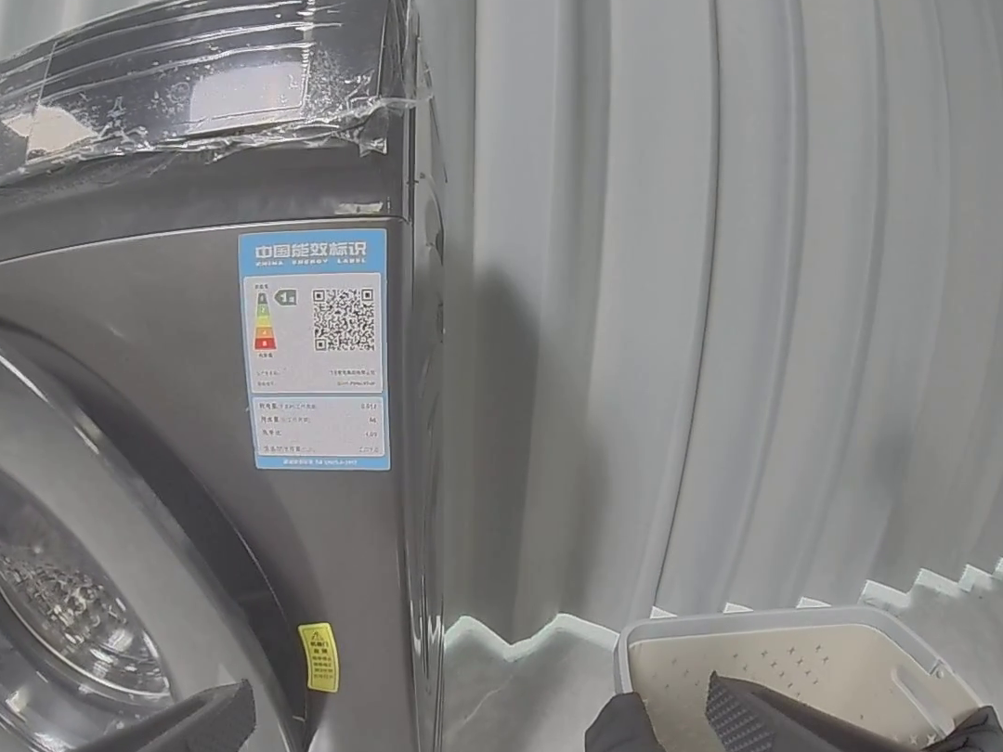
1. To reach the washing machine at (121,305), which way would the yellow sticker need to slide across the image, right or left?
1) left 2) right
1)
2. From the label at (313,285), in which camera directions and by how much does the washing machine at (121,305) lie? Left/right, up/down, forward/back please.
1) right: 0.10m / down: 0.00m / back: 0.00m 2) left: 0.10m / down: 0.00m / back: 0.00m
2)
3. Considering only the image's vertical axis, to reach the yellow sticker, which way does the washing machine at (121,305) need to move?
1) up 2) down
2)
